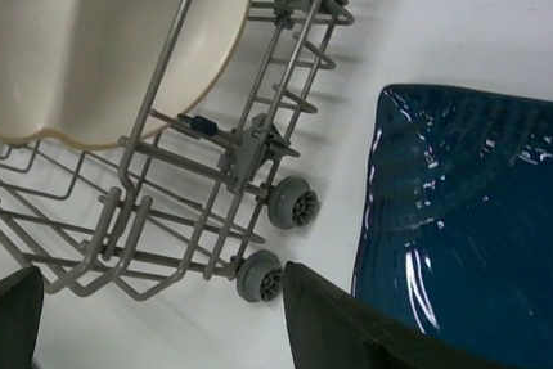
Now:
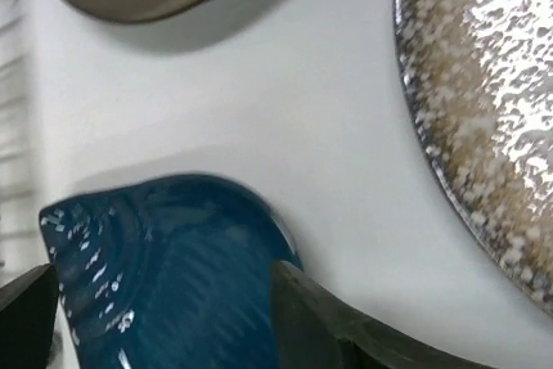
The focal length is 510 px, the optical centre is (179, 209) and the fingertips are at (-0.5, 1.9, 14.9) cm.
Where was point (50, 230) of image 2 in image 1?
[388, 107]
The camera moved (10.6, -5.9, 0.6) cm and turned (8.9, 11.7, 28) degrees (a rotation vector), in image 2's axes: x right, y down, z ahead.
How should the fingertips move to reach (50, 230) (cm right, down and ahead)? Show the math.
Same point in image 1: (388, 107)
Lens distortion: small
Corrected for the turn = (388, 107) rotated by (-8.9, -11.7, -28) degrees = (227, 133)
Disparity in x = 227 - 50 = 177 px
Pixels from centre = 227 - 179 = 48 px
Depth = (focal length · move right - pixels from centre · move ahead) / disparity = (510 · 10.6 - 48 · 0.6) / 177 = (5406 - 28.8) / 177 = 5377.2 / 177 = 30.4 cm
Right of the camera = (x - centre x) · depth / focal length = (50 - 179) · 30.4 / 510 = -7.7 cm
Down from the camera = (y - centre y) · depth / focal length = (230 - 209) · 30.4 / 510 = 1.3 cm
From the fingertips = (right, down, depth) - fingertips = (-7.7, 1.3, 30.4) - (-0.5, 1.9, 14.9) = (-7.2, -0.6, 15.5) cm
Between the fingers? no
